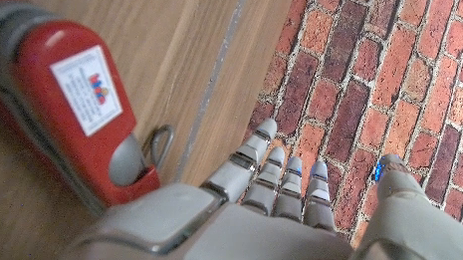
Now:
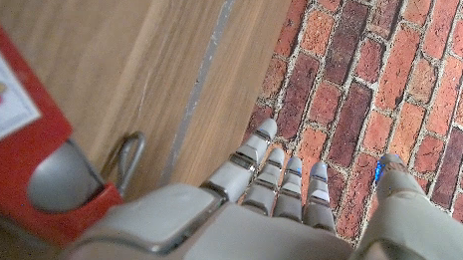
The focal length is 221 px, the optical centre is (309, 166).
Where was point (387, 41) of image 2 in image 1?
[384, 41]
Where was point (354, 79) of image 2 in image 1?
[352, 77]
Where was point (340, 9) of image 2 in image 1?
[339, 9]
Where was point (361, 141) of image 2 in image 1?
[358, 137]
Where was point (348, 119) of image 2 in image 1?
[346, 115]
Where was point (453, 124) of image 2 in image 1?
[447, 121]
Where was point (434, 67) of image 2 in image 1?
[429, 66]
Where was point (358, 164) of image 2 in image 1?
[355, 159]
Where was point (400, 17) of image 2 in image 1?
[397, 18]
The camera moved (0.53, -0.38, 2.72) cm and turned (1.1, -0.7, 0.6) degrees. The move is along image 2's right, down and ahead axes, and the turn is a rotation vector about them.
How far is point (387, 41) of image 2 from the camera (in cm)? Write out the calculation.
Same point in image 1: (384, 41)
Lens distortion: small, but non-square pixels can throw off triangulation
Depth ≈ 52.6 cm
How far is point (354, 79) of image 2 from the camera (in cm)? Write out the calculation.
Same point in image 1: (352, 77)
Lens distortion: small, but non-square pixels can throw off triangulation
Depth ≈ 52.1 cm
